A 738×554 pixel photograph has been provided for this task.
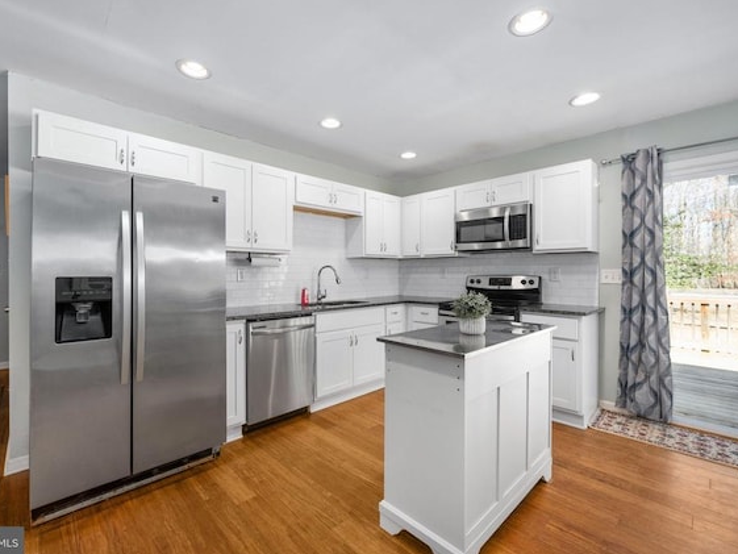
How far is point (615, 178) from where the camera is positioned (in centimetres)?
336

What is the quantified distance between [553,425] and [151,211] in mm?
3489

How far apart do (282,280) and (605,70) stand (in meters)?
3.08

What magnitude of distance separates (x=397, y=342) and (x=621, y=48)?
2.11 m

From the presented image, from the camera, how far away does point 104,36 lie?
1.89m

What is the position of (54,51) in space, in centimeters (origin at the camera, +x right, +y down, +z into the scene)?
(-184, -131, 201)

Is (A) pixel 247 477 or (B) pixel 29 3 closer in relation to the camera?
(B) pixel 29 3

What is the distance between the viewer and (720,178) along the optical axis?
120 inches

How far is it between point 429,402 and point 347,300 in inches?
108

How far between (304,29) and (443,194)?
2640mm

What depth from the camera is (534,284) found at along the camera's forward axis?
3.64 metres

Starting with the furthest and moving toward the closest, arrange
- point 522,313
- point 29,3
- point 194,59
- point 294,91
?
point 522,313 → point 294,91 → point 194,59 → point 29,3

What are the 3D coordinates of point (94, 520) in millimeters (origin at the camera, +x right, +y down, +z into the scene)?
(-1433, 1266, 1807)

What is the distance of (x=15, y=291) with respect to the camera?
7.35ft

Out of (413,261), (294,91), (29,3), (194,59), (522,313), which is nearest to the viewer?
(29,3)

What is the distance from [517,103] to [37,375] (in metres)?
3.52

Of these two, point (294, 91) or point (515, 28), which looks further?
point (294, 91)

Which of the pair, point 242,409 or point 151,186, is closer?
point 151,186

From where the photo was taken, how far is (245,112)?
2829 millimetres

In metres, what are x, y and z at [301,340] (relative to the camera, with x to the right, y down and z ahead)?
(-0.59, 0.55, 3.11)

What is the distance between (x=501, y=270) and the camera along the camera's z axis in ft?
13.4

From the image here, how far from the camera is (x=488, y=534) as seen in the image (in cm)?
168

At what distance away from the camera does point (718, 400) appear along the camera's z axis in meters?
3.17
